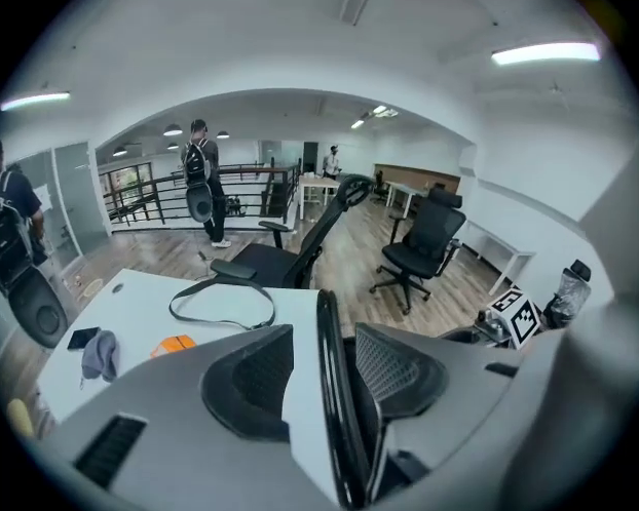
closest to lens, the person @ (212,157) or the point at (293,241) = The person @ (212,157).
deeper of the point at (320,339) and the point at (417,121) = The point at (417,121).
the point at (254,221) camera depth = 2.70 m.
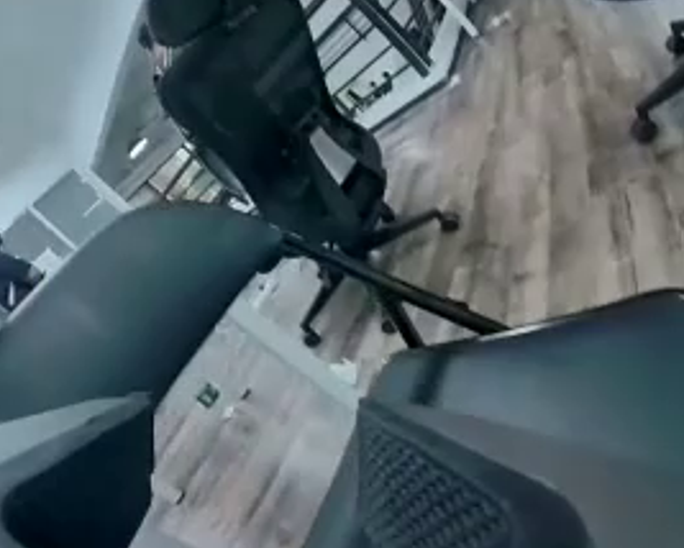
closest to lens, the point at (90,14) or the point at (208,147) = The point at (208,147).
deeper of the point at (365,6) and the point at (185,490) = The point at (365,6).
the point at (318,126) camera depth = 1.00 m.
